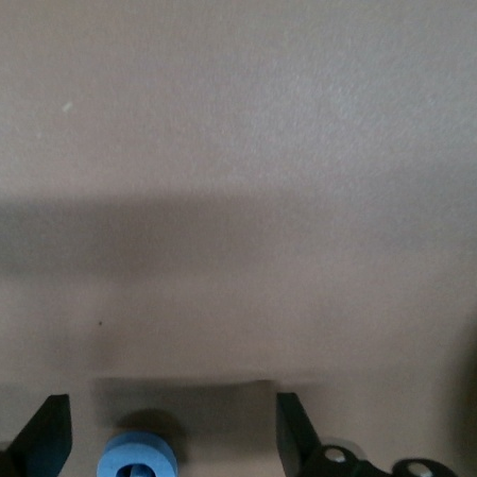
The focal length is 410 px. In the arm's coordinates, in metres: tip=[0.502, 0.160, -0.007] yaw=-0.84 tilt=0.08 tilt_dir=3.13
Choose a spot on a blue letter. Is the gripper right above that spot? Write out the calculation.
Blue letter: pixel (135, 474)
Spot straight below the gripper: (172, 406)
Offset right in the image ≈ -0.014 m
Offset up in the image ≈ -0.025 m
Image right, in the arm's axes = (cos(yaw), sin(yaw)) = (cos(-0.84), sin(-0.84)) = (0.667, -0.745)
Image up, in the arm's axes = (-sin(yaw), cos(yaw)) = (0.745, 0.667)
Move = offset right × image right + offset up × image up = -0.014 × (0.667, -0.745) + (-0.025) × (0.745, 0.667) = (-0.028, -0.006) m
New position = tip + move = (0.502, 0.160) + (-0.028, -0.006) = (0.474, 0.154) m
Distance to move = √((-0.028)² + (-0.006)²) = 0.029 m
Lined up (within 0.02 m)? 0.029 ≥ 0.02, so no
